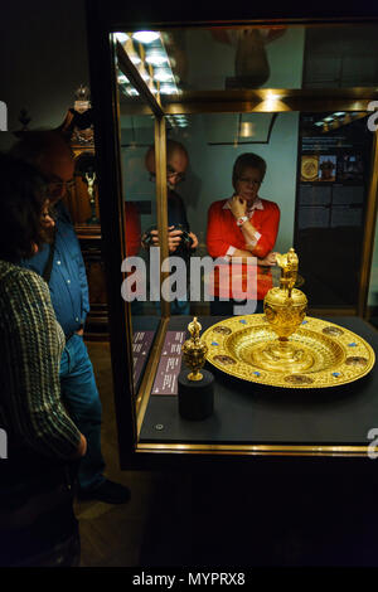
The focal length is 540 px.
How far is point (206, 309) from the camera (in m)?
2.985
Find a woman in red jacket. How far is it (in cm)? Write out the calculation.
Position in the image: (242, 238)
Edges: (231, 315), (251, 153)
Span in the image = sqrt((251 - 231)**2 + (315 - 153)**2) = 163 px
True span ~ 83.3 cm
Distance from the camera = focal length * true span / span in the image = 540 * 83.3 / 163 = 276.0 cm
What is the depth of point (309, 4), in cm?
145.7
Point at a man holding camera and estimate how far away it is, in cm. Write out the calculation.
Position in the image: (174, 212)
Edges: (168, 140), (180, 314)
Span in the image = sqrt((180 - 168)**2 + (314 - 140)**2) = 174 px
True span ~ 91.6 cm
Distance from the camera = focal length * true span / span in the image = 540 * 91.6 / 174 = 284.3 cm
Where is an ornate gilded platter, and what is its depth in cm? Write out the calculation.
Position in the image: (308, 343)
Edges: (202, 340), (374, 360)
Span in the image = sqrt((374 - 202)**2 + (360 - 340)**2) = 173 px
True span ~ 72.5 cm
Distance from the camera = focal length * true span / span in the image = 540 * 72.5 / 173 = 226.3 cm
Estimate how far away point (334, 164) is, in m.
2.572
